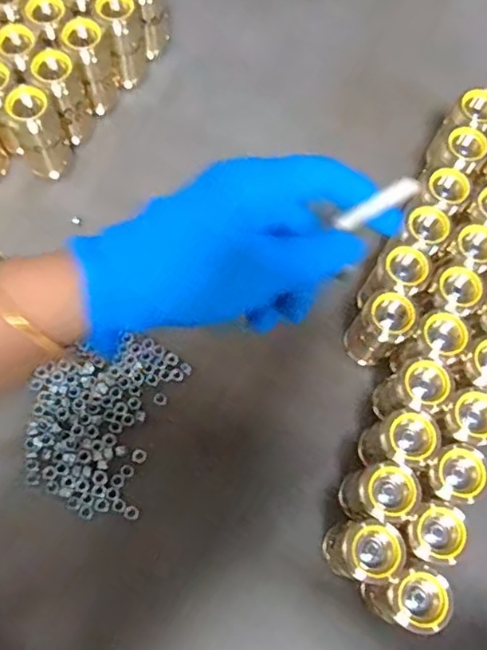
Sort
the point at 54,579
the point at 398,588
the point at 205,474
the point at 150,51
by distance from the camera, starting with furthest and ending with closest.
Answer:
the point at 150,51 → the point at 205,474 → the point at 54,579 → the point at 398,588

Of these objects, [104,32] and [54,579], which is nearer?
[54,579]

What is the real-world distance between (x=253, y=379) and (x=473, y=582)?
0.595 ft

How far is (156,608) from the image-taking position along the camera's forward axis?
1.124ft

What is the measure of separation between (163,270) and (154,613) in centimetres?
21.7

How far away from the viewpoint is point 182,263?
24.8 cm

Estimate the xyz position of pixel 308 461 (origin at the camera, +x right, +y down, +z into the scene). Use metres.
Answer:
(0.042, 0.089, 0.376)

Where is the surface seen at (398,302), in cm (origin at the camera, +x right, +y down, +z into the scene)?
(9.0, -1.3, 33.9)

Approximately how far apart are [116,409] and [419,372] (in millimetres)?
185

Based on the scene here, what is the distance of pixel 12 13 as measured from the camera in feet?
1.331

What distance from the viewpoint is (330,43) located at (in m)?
0.474

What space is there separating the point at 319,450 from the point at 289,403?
36 millimetres

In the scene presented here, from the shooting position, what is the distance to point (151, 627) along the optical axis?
13.34 inches

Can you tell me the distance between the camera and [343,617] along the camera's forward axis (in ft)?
1.149

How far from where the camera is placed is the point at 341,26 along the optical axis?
473 mm

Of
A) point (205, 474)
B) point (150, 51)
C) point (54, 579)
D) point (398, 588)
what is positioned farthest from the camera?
point (150, 51)

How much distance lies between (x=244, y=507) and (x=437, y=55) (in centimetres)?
38.2

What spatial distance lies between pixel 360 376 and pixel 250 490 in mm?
104

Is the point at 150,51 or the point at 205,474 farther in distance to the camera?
the point at 150,51

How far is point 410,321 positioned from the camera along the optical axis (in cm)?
33.9

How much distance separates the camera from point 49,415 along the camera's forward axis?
0.359 metres

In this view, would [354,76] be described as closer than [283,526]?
No

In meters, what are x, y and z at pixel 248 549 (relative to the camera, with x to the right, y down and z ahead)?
(0.003, 0.141, 0.362)
